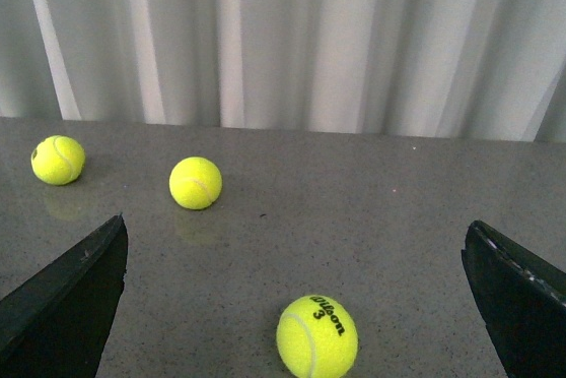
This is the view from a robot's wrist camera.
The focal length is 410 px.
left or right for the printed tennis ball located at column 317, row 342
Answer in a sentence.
To reach the printed tennis ball located at column 317, row 342, the hand has to go right.
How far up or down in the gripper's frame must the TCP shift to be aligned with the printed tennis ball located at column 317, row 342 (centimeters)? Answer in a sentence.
For the arm to point straight at the printed tennis ball located at column 317, row 342, its up/down shift in the gripper frame is 21.3 centimeters down.
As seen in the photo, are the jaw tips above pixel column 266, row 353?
Yes.
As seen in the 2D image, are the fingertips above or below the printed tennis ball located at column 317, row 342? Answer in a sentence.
The fingertips appear above the printed tennis ball located at column 317, row 342 in the 2D image.
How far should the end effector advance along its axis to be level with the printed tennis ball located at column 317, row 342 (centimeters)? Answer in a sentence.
Ignoring sideways offset, the printed tennis ball located at column 317, row 342 is ahead of the fingertips along the gripper's pointing direction by 10.8 centimeters.
